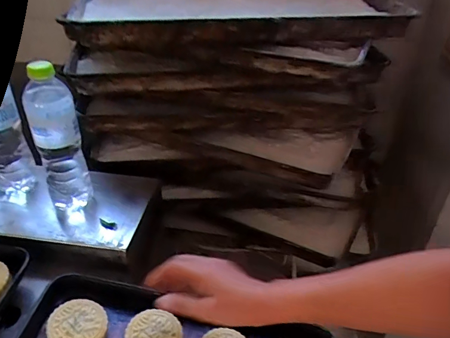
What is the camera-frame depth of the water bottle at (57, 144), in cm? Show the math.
Opposite edges: (35, 61), (80, 208)
Real size parallel to the image plane ≈ 22.1 cm
Size in the image = √((80 - 35)² + (208 - 61)²) = 154 px
Focal length ≈ 410 px
Depth = focal length × real size / size in the image = 410 × 22.1 / 154 = 58.8 cm
